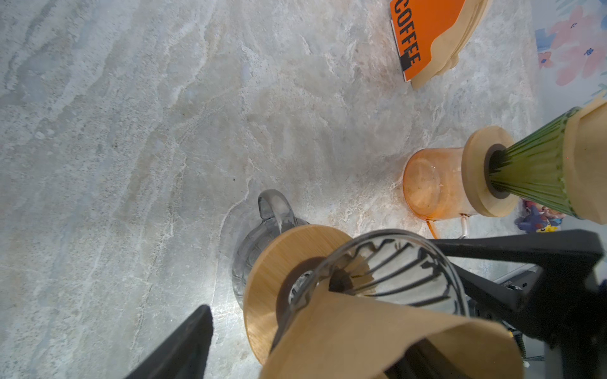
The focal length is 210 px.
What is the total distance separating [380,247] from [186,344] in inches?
3.37

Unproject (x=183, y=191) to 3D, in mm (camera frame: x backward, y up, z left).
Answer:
(-219, 2, 119)

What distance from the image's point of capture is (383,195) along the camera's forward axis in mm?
311

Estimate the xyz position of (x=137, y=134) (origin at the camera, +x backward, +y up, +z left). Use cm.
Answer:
(-20.7, 5.5, 15.7)

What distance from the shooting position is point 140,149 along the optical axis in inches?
8.17

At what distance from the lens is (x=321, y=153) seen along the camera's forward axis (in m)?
0.278

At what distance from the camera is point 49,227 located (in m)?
0.182

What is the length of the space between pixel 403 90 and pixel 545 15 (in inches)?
20.73

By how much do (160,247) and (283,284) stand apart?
0.144 meters

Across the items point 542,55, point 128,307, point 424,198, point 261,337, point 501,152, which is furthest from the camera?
point 542,55

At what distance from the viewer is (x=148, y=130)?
0.692ft

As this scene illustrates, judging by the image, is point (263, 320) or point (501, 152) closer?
point (263, 320)

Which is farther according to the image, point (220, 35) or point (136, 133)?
point (220, 35)

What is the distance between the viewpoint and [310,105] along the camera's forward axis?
0.275 meters

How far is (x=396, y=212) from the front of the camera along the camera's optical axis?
31.8cm

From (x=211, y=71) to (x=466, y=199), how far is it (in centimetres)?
32.1

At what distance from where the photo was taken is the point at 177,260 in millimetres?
215

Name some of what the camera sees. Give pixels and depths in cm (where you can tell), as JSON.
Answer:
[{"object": "smoky glass server", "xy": [262, 236]}, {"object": "wooden collar", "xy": [276, 265], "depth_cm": 14.0}, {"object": "clear glass dripper", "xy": [401, 259]}, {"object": "green dripper", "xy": [532, 177], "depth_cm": 19.9}, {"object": "brown paper coffee filter", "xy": [378, 338], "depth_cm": 6.8}, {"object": "orange glass cup", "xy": [430, 183]}]
